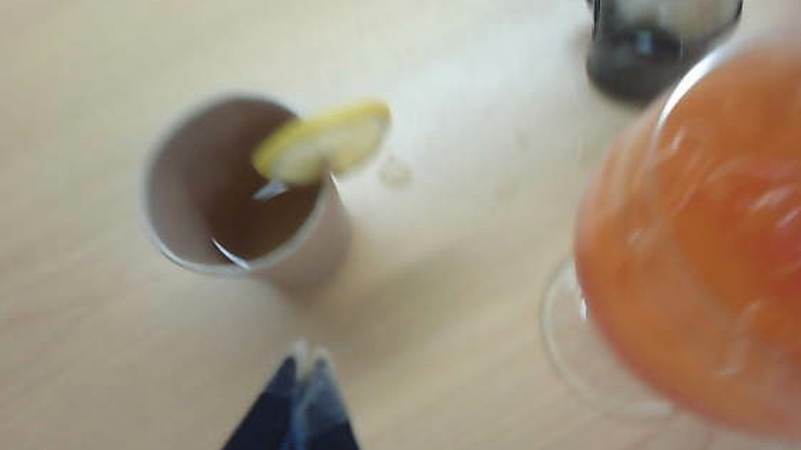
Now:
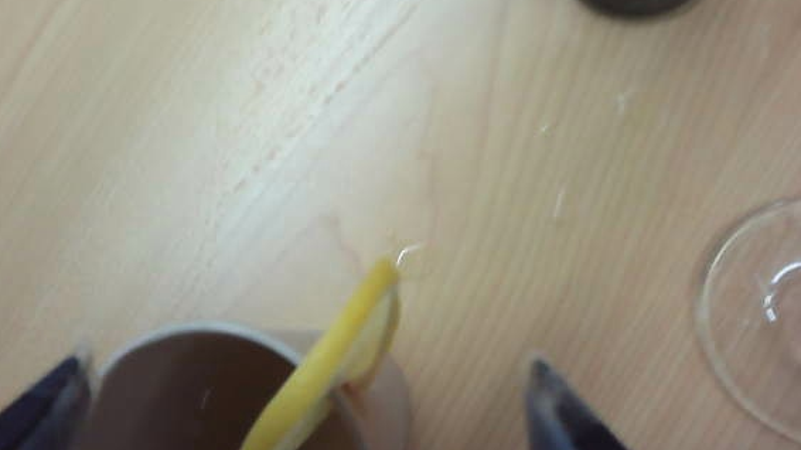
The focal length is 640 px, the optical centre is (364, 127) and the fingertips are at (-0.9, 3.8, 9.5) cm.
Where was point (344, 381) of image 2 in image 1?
[332, 155]
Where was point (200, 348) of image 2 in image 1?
[261, 125]
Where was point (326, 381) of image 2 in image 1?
[323, 134]
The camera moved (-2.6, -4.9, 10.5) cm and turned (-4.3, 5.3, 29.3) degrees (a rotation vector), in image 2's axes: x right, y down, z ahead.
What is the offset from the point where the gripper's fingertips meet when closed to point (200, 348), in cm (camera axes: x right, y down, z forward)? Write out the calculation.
In image 1: (261, 125)
Lens distortion: small
With the camera's turn undone = (261, 125) rotated by (4.3, -5.3, -29.3) degrees = (202, 145)
Shift in y = 145 − 348 = -203 px
Pixels from centre = 145 − 127 = 18 px
Depth = (focal length × move down − pixels from centre × move ahead) / shift = (640 × (-4.9) − 18 × 10.5) / (-203) = (-3136 − 189) / (-203) = -3325 / (-203) = 16.4 cm
Right of the camera = (x − centre x) × depth / focal length = (200 − 364) × 16.4 / 640 = -4.2 cm
Down from the camera = (y − centre y) × depth / focal length = (348 − 127) × 16.4 / 640 = 5.7 cm
Offset = (right, down, depth) − fingertips = (-4.2, 5.7, 16.4) − (-0.9, 3.8, 9.5) = (-3.3, 1.9, 6.9) cm
Between the fingers? no
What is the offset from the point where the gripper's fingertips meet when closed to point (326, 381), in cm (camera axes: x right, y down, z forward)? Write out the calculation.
In image 1: (323, 134)
Lens distortion: small
With the camera's turn undone = (323, 134) rotated by (4.3, -5.3, -29.3) degrees = (262, 122)
Shift in y = 122 − 381 = -259 px
Pixels from centre = 122 − 127 = -5 px
Depth = (focal length × move down − pixels from centre × move ahead) / shift = (640 × (-4.9) − (-5) × 10.5) / (-259) = (-3136 − (-52.5)) / (-259) = -3083.5 / (-259) = 11.9 cm
Right of the camera = (x − centre x) × depth / focal length = (326 − 364) × 11.9 / 640 = -0.7 cm
Down from the camera = (y − centre y) × depth / focal length = (381 − 127) × 11.9 / 640 = 4.7 cm
Offset = (right, down, depth) − fingertips = (-0.7, 4.7, 11.9) − (-0.9, 3.8, 9.5) = (0.2, 0.9, 2.4) cm
Between the fingers? no
